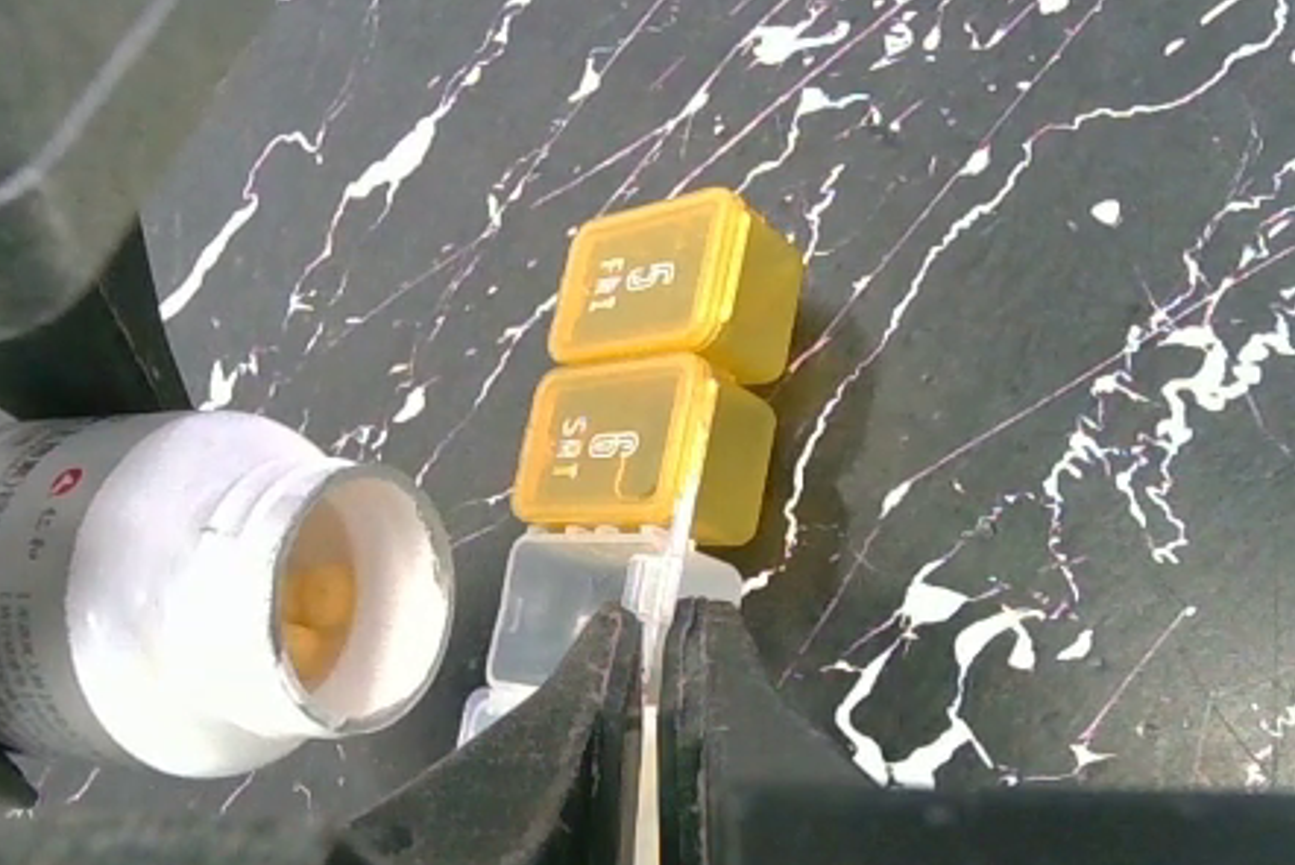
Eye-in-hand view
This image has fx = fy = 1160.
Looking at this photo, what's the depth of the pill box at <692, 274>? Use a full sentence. In this image, the depth of the pill box at <692, 274> is roughly 187 millimeters.
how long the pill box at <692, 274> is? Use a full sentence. At its longest, the pill box at <692, 274> measures roughly 41 millimeters.
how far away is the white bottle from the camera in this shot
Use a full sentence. The distance between the camera and the white bottle comes out to 139 millimeters.
